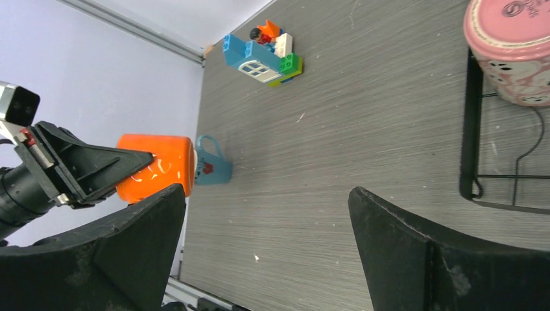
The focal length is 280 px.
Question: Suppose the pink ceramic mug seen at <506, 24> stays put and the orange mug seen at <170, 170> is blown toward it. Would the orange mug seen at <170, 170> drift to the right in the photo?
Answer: Yes.

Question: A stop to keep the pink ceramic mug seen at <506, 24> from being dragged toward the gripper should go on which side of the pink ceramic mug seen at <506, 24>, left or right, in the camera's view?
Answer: Left.

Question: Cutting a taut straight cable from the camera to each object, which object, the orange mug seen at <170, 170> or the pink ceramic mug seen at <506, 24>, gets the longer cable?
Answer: The orange mug.

